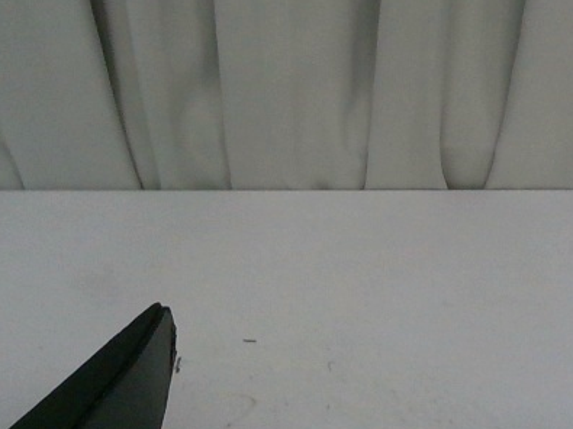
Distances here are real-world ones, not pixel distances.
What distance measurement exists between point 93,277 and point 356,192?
267 mm

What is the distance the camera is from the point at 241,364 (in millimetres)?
423

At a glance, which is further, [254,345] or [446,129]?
[446,129]

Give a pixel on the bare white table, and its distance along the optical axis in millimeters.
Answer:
(408, 260), 512 millimeters

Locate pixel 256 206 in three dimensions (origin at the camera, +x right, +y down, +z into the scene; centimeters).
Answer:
(-3.0, -0.9, 59.2)

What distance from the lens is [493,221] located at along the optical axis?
55.5 centimetres

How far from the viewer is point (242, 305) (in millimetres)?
476

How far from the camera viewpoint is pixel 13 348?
453 mm

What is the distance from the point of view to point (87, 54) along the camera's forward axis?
517mm

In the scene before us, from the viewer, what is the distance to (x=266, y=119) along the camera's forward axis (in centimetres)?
55.0

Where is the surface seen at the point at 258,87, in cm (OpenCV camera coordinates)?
(-2.5, -11.6, 52.6)

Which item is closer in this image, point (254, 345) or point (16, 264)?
point (254, 345)

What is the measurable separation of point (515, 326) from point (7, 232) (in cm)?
47.0

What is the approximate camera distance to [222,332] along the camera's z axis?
0.45 meters

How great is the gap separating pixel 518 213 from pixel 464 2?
21.7 cm

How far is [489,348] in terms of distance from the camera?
16.56 inches

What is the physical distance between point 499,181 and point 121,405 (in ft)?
1.84
